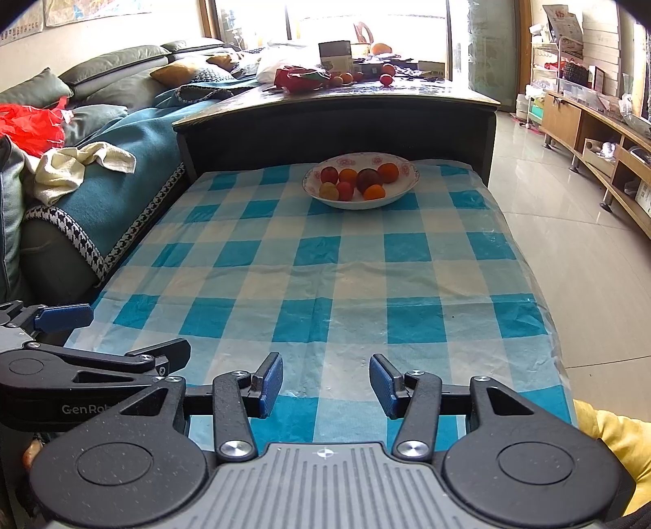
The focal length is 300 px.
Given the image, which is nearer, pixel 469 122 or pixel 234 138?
pixel 469 122

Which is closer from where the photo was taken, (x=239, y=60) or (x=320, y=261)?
(x=320, y=261)

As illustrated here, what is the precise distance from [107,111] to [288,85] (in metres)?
0.799

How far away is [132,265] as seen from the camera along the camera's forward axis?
0.397 m

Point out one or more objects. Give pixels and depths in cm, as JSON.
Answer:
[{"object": "blue-and-white checked cloth", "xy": [326, 265], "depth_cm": 35.2}, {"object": "teal throw", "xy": [121, 200], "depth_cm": 40.5}]

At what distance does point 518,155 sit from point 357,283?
1576mm

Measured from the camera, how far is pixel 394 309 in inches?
11.41

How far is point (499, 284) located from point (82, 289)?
1.872 ft

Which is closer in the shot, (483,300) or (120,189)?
(483,300)

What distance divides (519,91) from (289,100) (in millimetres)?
2755

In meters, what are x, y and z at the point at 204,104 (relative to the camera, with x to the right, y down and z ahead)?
(-0.340, -0.512, 0.685)

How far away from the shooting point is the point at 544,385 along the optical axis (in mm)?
200

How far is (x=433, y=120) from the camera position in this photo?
0.449 m

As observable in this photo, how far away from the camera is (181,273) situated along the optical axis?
373mm

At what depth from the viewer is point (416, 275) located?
1.042 ft

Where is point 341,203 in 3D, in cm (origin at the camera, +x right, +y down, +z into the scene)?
(2.1, -11.1, 39.1)

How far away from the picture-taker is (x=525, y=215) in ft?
2.796

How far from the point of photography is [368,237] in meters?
0.378
